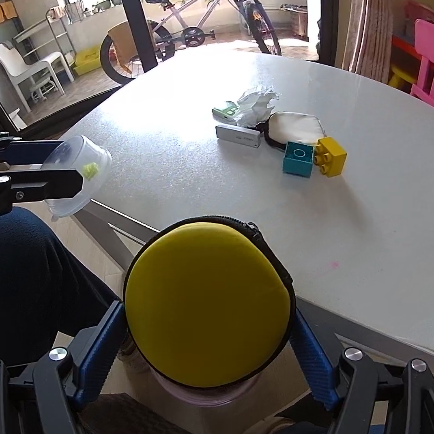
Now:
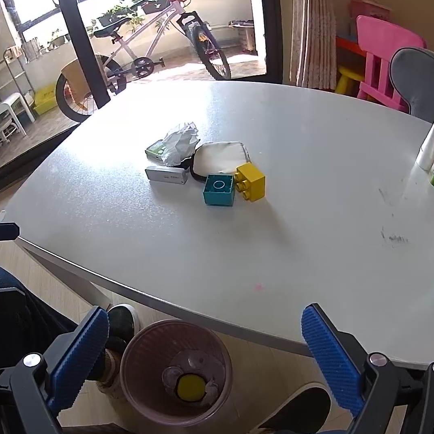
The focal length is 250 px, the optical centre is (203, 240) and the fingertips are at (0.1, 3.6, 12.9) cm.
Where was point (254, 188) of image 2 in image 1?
[335, 163]
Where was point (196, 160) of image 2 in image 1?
[271, 126]
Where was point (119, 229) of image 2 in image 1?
[183, 185]
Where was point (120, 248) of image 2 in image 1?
[184, 203]
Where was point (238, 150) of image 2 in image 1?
[314, 124]
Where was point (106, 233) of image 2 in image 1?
[166, 187]
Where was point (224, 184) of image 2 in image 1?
[305, 153]
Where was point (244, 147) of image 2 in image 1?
[320, 122]
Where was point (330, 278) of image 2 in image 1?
[398, 266]
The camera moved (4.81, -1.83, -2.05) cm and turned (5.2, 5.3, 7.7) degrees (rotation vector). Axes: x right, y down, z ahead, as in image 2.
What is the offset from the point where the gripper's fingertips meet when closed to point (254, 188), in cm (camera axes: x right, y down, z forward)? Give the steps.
Match in image 1: (335, 163)
Lens distortion: too large to triangulate
Depth by eye ≈ 26.8 cm
Right of the camera = (x - centre x) * depth / focal length = (254 - 203) * 26.8 / 250 = 5.5 cm
Down from the camera = (y - centre y) * depth / focal length = (188 - 240) * 26.8 / 250 = -5.6 cm
Offset = (right, down, depth) - fingertips = (5.5, -5.6, 26.8) - (0.1, 3.6, 12.9) = (5.4, -9.2, 13.9) cm
Between the fingers? no
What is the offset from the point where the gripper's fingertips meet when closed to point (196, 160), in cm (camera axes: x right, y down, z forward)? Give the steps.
Match in image 1: (271, 126)
Lens distortion: too large to triangulate
Depth by eye ≈ 32.3 cm
Right of the camera ≈ -1.0 cm
Down from the camera ≈ -10.7 cm
Offset = (right, down, depth) - fingertips = (-1.0, -10.7, 32.3) - (0.1, 3.6, 12.9) = (-1.1, -14.3, 19.4) cm
Between the fingers? no
